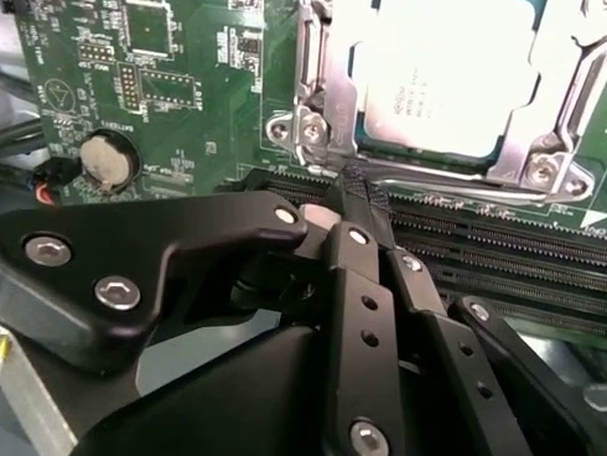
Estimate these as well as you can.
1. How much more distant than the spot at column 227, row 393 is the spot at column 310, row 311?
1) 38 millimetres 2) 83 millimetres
1
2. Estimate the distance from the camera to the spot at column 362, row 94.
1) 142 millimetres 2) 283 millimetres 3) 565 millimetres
1
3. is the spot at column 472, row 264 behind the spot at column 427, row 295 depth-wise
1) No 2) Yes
2
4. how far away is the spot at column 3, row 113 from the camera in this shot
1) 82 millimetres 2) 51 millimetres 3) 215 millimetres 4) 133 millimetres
3
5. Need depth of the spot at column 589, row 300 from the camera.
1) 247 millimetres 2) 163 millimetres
2
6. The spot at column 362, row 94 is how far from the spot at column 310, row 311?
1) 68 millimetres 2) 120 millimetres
1
